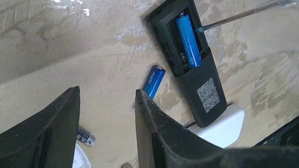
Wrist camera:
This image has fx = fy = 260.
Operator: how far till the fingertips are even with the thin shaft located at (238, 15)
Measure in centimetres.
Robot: 10.2 cm in the pointing direction.
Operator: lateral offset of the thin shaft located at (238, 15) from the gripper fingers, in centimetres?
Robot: I'd say 11.6 cm right.
